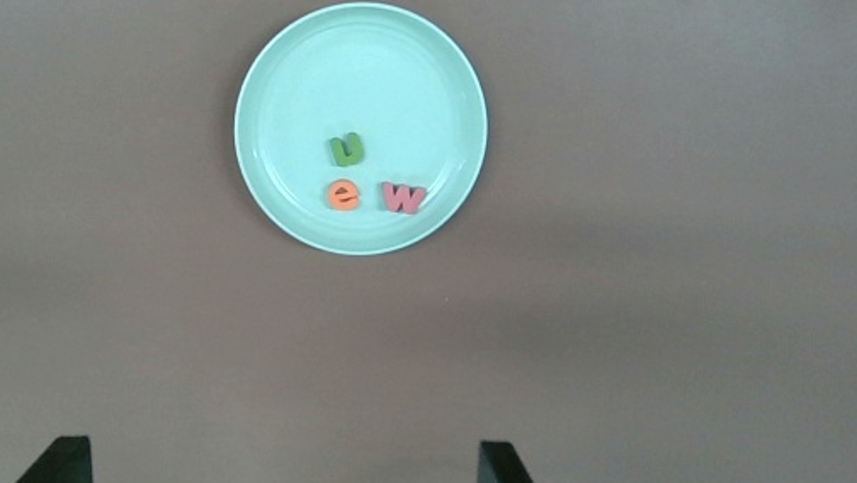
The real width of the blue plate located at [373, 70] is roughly 0.20 m.
